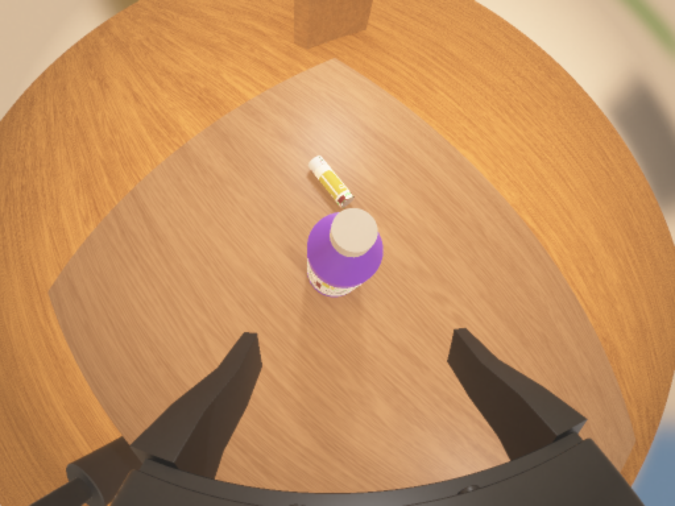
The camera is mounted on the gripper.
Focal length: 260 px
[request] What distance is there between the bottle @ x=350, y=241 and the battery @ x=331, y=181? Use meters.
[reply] I'd say 0.162 meters.
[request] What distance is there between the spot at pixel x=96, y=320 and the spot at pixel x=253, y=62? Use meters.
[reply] I'd say 1.623 meters.
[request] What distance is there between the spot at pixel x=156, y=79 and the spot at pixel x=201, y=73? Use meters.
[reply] I'd say 0.354 meters.
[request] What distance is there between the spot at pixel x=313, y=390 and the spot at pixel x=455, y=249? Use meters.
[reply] I'd say 0.248 meters.
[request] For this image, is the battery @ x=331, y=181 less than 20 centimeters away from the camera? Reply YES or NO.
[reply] NO
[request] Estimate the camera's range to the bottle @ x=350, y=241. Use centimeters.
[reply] Depth: 16.4 centimeters.
